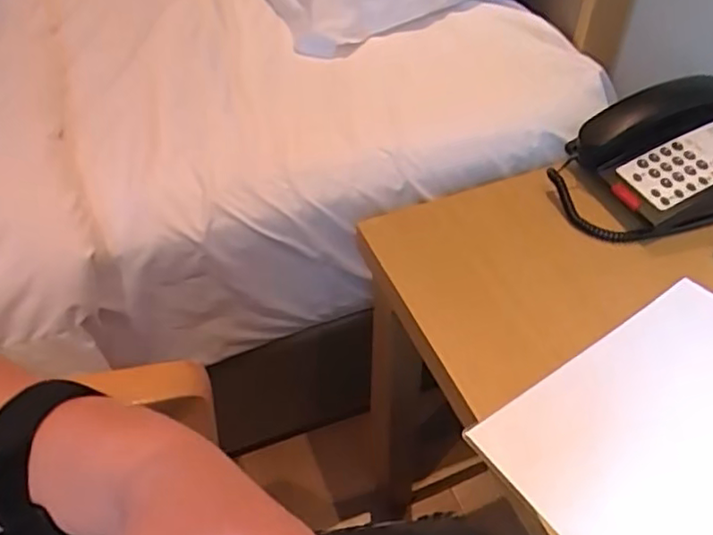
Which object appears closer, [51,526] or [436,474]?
[51,526]

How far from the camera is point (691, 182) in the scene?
2.236 feet

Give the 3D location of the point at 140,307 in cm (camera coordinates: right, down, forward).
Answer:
(-25.7, 4.9, 77.4)

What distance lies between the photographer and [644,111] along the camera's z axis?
0.738m

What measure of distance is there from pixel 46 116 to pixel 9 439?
68.9cm

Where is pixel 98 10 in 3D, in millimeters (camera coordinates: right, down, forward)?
(-427, -426, 1108)

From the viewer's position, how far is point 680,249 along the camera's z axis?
0.681m

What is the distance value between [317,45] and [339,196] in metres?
0.298

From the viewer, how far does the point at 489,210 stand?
2.361 ft

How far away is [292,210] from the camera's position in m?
0.769

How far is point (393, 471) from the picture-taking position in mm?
1191

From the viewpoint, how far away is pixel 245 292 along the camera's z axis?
0.824 meters

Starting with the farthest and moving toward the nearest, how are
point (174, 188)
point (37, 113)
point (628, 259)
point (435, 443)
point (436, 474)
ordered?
1. point (435, 443)
2. point (436, 474)
3. point (37, 113)
4. point (174, 188)
5. point (628, 259)

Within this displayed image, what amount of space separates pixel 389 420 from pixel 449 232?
55.9cm

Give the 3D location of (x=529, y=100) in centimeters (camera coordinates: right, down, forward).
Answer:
(23.8, -22.8, 88.0)

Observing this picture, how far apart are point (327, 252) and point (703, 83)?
487mm

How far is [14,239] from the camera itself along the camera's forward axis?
2.173 ft

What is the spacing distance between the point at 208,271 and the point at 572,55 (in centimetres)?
58.0

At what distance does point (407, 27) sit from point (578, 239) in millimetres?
498

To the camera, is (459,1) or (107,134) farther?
(459,1)

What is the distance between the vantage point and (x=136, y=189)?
757mm

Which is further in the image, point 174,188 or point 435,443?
point 435,443

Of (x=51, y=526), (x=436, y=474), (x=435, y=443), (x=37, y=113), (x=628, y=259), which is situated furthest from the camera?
(x=435, y=443)
